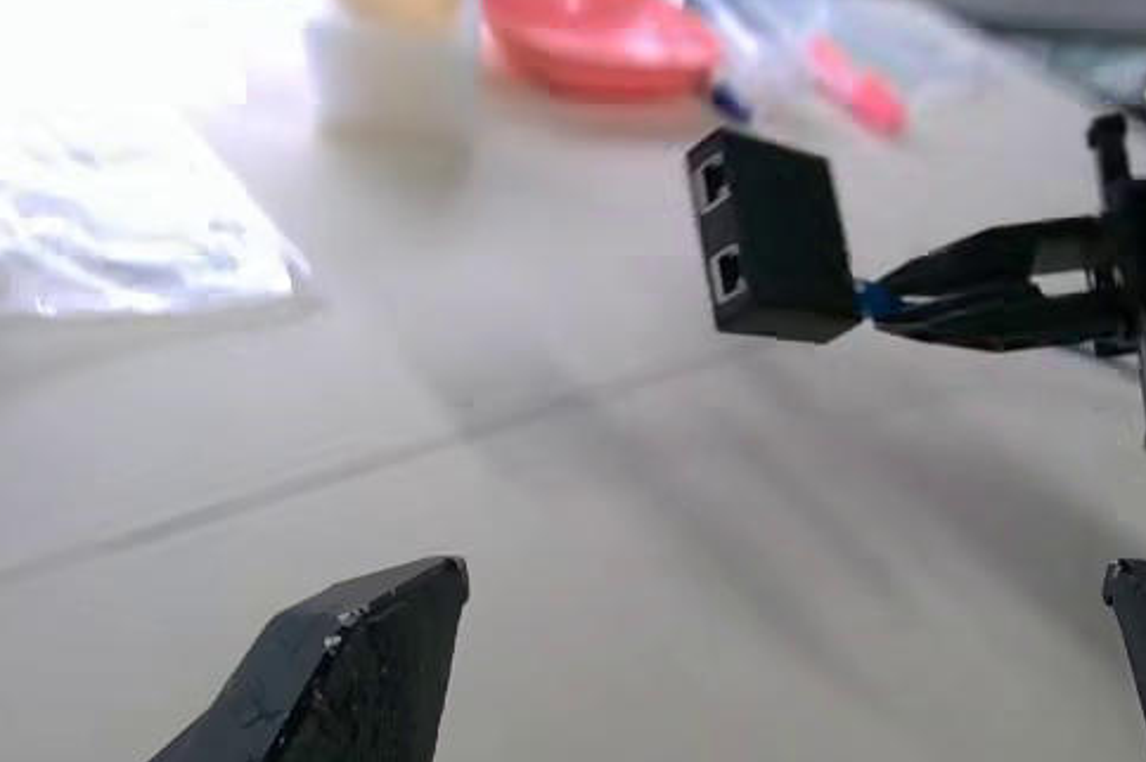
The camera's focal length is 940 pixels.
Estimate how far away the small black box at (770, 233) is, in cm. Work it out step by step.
Real size ~ 5.6 cm
Opposite edges: (754, 139), (790, 339)
Size in pixels = sqrt((790 - 754)**2 + (339 - 139)**2) = 203 px
Distance = focal length * real size / size in pixels = 940 * 5.6 / 203 = 25.9 cm
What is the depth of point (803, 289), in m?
0.258
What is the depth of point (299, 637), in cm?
7.2
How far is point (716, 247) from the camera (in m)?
0.254
